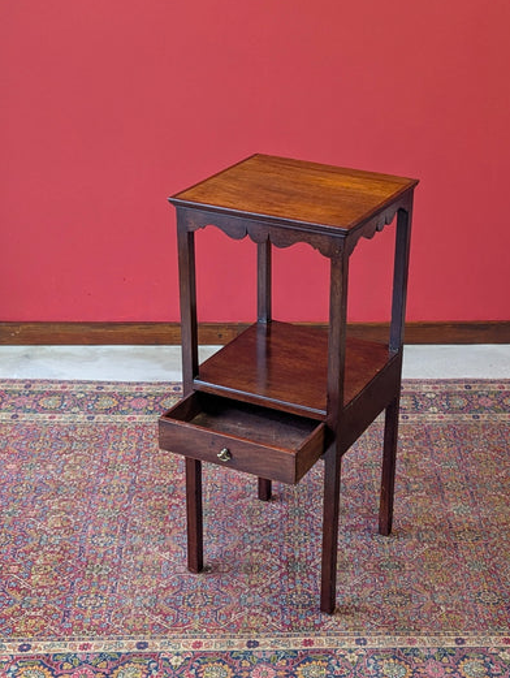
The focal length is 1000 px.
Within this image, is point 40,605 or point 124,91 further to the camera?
point 124,91

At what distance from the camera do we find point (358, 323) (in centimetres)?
352

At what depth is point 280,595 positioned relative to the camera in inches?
91.6

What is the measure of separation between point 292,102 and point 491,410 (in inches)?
46.3

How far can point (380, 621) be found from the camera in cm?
224

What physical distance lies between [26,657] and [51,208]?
1.67 meters

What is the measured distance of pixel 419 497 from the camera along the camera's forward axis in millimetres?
2680

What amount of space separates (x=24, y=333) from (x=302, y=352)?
1.51 m

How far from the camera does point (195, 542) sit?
7.76 feet

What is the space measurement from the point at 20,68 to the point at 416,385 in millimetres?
1626

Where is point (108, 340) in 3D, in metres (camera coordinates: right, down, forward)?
(-0.52, 0.00, 3.54)

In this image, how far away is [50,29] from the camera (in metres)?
3.15

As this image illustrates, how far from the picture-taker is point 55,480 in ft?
9.03

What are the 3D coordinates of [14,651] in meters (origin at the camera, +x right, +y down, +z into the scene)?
(-0.52, 0.68, 2.17)

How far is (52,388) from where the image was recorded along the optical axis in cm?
323

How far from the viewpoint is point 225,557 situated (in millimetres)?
2457

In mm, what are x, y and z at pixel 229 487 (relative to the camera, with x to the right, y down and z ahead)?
(-70, 408, 2731)

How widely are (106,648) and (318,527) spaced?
652 mm

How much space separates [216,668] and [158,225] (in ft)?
5.54

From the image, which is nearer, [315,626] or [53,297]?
[315,626]
